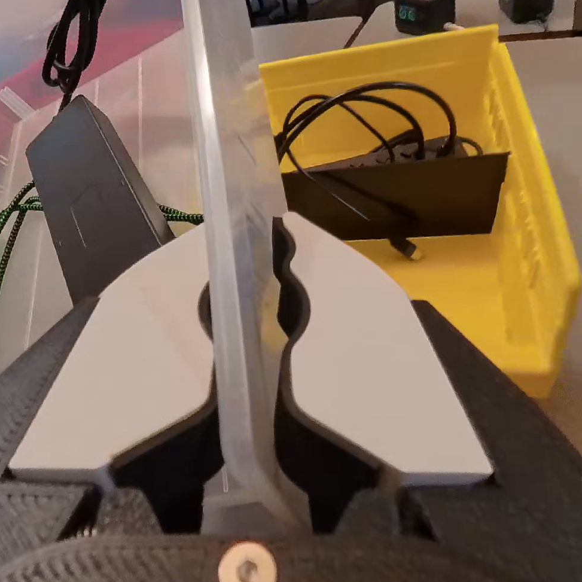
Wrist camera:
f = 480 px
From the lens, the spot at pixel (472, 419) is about 7.5 cm away.
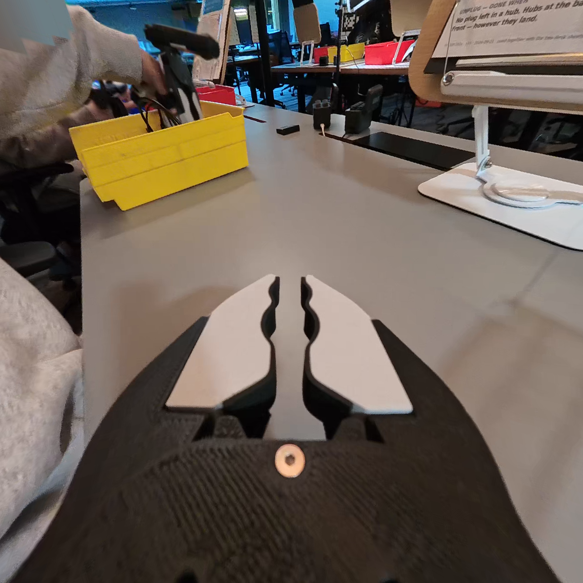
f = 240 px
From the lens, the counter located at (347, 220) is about 35.1 cm away.
